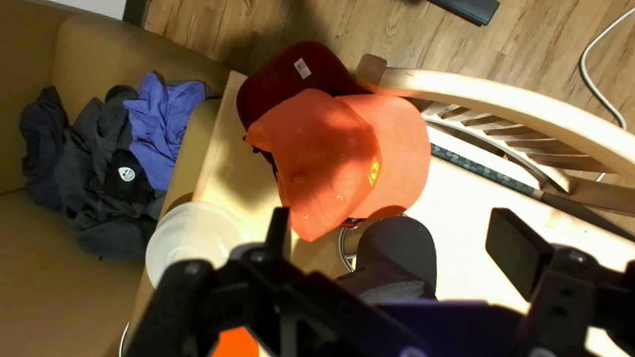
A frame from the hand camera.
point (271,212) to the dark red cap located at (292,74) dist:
22.6 cm
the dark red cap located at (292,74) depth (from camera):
52.9 cm
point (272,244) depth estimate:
12.5 cm
